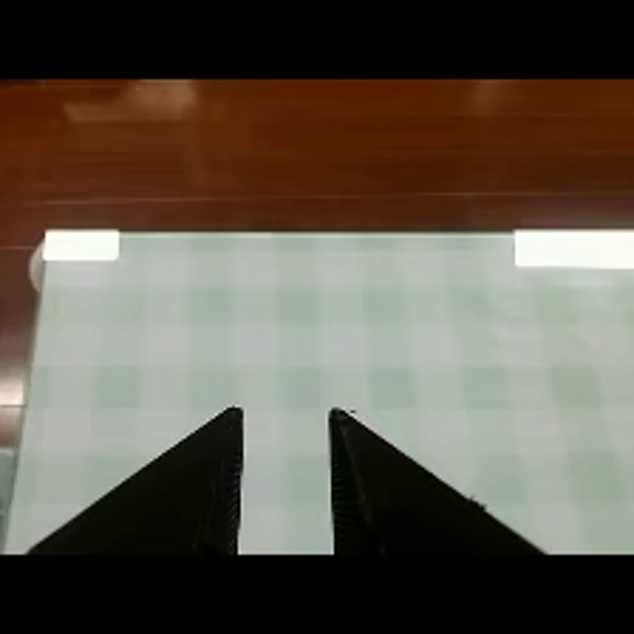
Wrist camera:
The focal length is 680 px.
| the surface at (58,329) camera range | 0.60 m. |
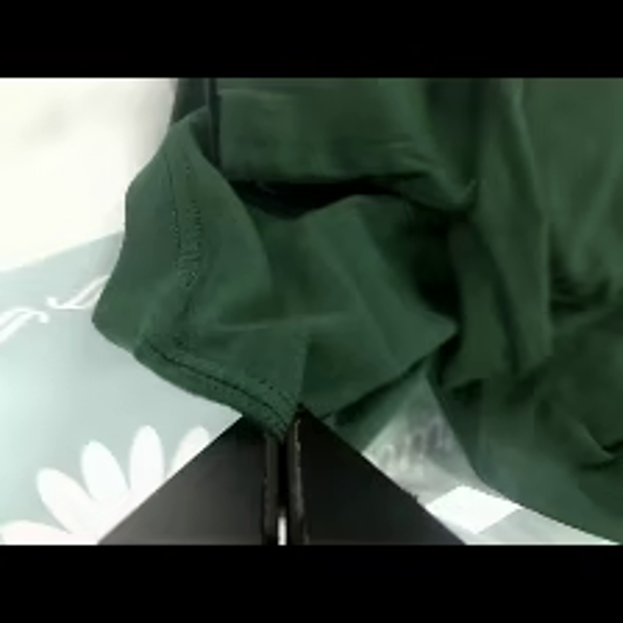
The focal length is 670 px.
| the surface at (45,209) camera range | 0.25 m. |
